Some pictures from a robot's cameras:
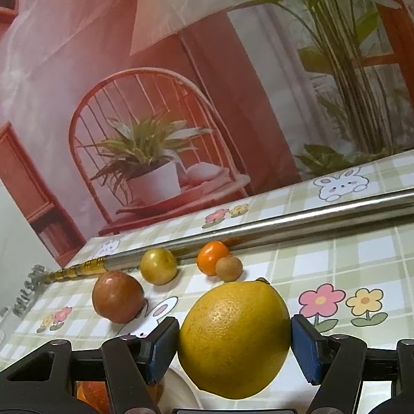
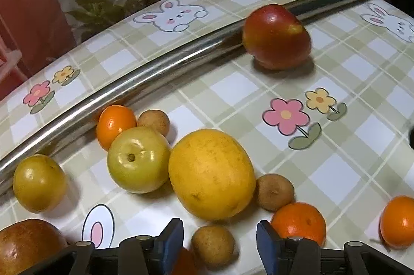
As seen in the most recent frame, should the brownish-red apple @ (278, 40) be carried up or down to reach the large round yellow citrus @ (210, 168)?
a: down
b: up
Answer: a: down
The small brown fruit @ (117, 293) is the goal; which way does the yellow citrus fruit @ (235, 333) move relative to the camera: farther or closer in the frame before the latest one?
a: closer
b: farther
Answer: b: farther
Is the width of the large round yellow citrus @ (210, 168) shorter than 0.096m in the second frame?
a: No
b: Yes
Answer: b: Yes
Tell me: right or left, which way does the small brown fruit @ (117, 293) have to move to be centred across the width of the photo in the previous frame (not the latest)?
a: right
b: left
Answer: a: right
